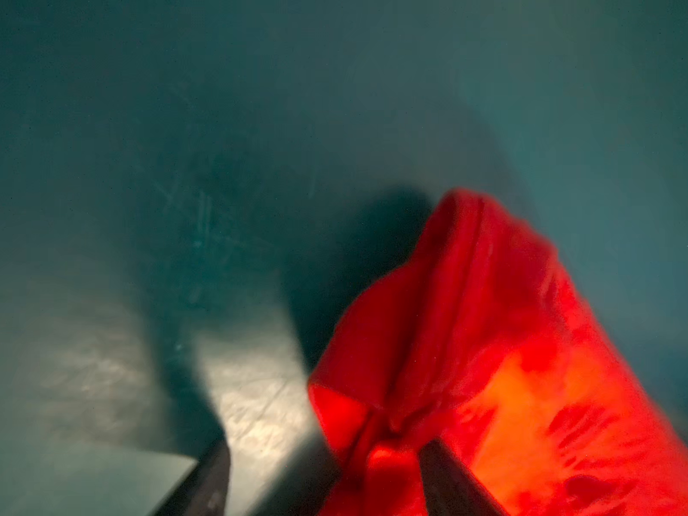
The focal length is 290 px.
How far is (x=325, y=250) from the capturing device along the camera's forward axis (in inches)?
3.47

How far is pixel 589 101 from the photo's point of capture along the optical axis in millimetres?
109

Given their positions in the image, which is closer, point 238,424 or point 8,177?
point 8,177

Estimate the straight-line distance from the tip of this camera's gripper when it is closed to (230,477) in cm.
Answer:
4.2

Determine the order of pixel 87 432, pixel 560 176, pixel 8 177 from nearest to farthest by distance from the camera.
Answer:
pixel 8 177 → pixel 87 432 → pixel 560 176

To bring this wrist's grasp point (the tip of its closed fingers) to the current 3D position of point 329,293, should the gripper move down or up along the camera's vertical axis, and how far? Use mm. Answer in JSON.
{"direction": "up", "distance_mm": 43}

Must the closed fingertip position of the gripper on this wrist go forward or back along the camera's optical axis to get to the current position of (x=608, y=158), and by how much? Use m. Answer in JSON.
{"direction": "forward", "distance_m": 0.029}

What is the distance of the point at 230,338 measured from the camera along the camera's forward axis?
85 mm

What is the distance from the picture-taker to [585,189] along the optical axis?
0.122 meters

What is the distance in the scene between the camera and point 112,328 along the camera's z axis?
0.236 ft

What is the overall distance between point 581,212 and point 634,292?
0.074m

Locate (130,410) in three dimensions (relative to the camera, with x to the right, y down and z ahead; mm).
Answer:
(-63, 42, 80)

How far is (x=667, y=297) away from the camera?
175 millimetres

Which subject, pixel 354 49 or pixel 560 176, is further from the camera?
pixel 560 176

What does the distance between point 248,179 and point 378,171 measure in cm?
3.7

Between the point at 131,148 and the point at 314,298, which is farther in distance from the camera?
the point at 314,298

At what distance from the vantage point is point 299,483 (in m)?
0.115

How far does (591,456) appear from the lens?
146mm

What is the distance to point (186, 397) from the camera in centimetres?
8.5

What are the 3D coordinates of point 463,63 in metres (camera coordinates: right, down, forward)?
(0.034, -0.052, 0.087)

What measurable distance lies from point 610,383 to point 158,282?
184 mm

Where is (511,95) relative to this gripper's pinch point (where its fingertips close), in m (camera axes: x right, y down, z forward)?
(0.060, -0.101, 0.004)

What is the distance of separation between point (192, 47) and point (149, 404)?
9.0 centimetres

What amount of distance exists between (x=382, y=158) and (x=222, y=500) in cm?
10.5

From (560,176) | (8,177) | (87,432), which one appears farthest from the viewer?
(560,176)

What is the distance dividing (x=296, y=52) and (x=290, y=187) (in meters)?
0.030

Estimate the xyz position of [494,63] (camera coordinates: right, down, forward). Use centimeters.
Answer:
(4.4, -5.4, 9.1)
